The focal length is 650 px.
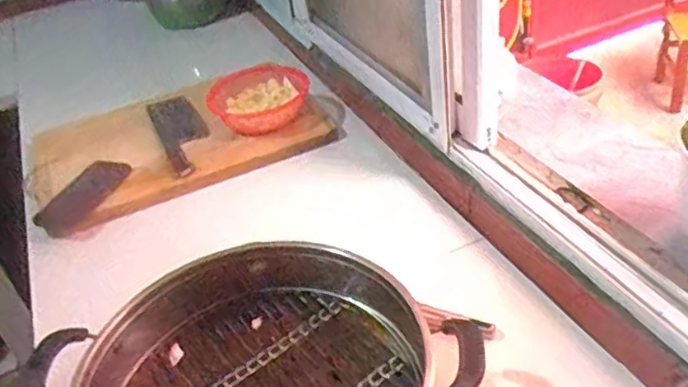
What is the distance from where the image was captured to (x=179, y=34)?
5.565ft

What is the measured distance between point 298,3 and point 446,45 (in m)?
0.575

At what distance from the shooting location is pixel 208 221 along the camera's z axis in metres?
1.120

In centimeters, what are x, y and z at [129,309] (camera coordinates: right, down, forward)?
(-24.1, 13.0, 72.9)

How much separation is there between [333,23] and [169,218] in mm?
494

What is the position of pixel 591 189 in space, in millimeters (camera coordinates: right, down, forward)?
(326, -5, 856)

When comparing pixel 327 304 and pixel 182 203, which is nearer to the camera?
pixel 327 304

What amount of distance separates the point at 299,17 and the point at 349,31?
0.255 meters

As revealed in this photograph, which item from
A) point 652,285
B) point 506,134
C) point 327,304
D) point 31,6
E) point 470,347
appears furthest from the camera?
point 31,6

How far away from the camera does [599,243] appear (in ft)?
2.521

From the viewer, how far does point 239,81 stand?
3.957ft

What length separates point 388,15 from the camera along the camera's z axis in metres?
1.030

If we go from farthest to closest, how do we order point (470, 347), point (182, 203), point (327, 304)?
point (182, 203) → point (327, 304) → point (470, 347)

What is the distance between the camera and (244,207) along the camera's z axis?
3.698 feet

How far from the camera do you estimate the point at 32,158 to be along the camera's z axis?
113.9 cm

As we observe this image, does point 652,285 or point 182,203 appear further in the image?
point 182,203

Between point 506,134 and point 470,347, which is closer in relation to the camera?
point 470,347

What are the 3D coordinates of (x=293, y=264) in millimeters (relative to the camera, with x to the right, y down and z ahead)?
(-62, 88, 800)

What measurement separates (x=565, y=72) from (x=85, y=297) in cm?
179.4

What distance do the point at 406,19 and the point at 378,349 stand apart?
498 millimetres

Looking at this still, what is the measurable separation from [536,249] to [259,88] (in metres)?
0.617

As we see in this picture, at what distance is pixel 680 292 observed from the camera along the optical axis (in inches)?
27.54

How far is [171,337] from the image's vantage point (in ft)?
2.542
